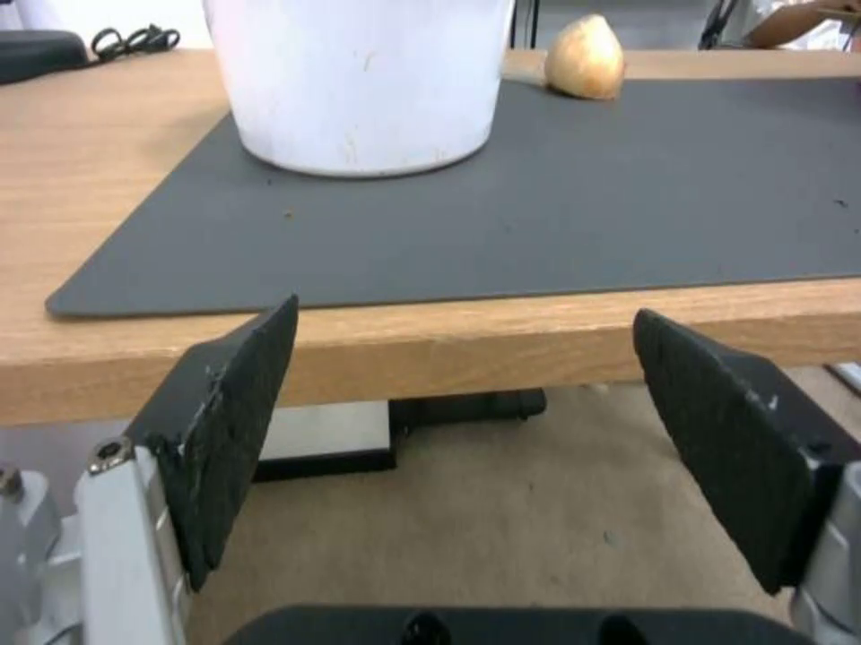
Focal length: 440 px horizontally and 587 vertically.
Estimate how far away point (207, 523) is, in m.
0.084
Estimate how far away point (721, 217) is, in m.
0.261
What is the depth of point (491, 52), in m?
0.289
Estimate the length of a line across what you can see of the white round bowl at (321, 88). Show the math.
Physical span ≈ 18.8 cm
Opposite edges: (225, 88), (499, 88)
Span in pixels = 499 - 225 = 274 px
